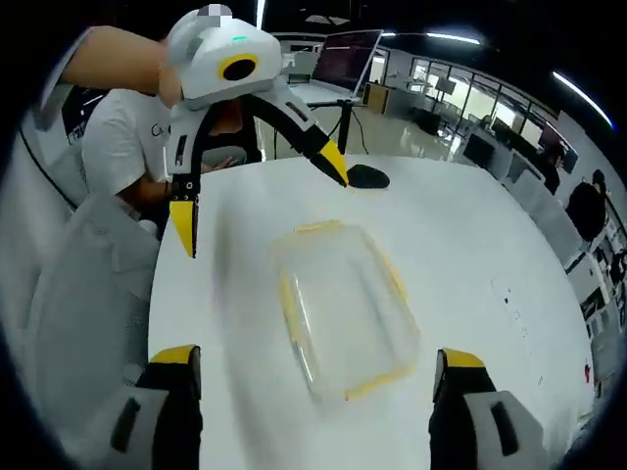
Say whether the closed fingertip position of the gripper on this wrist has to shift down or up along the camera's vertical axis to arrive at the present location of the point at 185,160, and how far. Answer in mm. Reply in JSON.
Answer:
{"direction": "up", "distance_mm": 127}

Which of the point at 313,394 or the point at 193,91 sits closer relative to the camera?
the point at 193,91

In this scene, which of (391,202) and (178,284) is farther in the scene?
(391,202)

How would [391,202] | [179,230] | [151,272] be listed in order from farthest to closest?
[391,202]
[151,272]
[179,230]

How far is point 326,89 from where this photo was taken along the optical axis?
528 mm

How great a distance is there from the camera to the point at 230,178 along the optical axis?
423mm

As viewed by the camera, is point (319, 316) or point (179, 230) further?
point (319, 316)

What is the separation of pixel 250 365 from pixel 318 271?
0.506 feet

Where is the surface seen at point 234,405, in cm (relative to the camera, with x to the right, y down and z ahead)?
(-8.8, 17.3, 16.6)

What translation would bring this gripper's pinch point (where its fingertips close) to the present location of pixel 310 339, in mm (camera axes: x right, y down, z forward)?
(-17, 50, 98)

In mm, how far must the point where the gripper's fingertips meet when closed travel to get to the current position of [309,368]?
111

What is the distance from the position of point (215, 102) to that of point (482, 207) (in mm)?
657

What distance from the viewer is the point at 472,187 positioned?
0.514 m

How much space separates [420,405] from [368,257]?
0.228 m

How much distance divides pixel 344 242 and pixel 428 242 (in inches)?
6.36

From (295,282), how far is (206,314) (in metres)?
0.129

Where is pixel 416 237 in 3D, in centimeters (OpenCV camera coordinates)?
(18.5, -2.1, 34.1)

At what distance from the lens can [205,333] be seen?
217 mm

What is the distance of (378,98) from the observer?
3.404 meters

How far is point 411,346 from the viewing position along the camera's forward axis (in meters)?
0.221

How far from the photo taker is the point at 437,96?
120.20 inches

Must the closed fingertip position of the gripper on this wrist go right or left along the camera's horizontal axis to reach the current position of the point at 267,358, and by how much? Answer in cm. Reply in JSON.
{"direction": "left", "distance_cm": 6.4}

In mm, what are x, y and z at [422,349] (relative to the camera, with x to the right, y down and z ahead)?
(140, 129, 218)

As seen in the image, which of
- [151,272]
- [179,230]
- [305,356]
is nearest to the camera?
[179,230]

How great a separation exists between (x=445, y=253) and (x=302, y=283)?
0.262m

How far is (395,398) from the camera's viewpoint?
179mm

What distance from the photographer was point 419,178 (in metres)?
0.484
